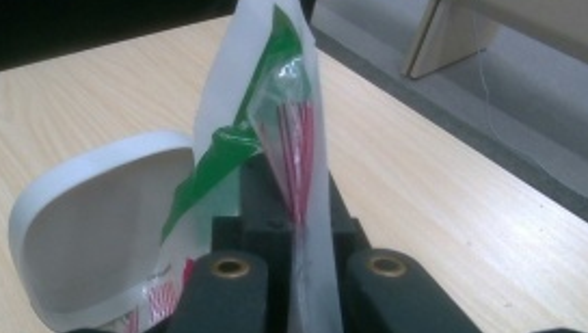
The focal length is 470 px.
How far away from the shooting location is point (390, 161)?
0.454 meters

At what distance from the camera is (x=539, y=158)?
1.693m

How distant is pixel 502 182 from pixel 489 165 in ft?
0.076

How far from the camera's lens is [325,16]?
219.5cm

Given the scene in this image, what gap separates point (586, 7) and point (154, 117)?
1442 millimetres

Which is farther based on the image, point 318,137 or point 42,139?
point 42,139

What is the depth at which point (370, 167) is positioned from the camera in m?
0.441

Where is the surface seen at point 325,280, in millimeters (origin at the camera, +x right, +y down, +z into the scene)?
(5, 18, 77)

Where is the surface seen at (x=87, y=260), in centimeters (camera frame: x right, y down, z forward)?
(-7.0, 3.2, 15.3)

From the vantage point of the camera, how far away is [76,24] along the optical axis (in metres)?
0.770

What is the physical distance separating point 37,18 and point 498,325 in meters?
0.748

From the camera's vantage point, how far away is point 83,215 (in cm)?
13.8

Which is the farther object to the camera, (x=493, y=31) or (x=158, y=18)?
(x=493, y=31)

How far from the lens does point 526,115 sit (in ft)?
6.132

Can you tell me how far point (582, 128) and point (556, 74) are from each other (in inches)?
15.22

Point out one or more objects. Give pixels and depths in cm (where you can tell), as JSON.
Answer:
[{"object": "plastic bag", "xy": [286, 102]}, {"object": "white container", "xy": [91, 232], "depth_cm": 14.6}]

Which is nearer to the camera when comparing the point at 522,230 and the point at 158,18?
the point at 522,230

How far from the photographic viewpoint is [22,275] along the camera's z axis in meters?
0.135
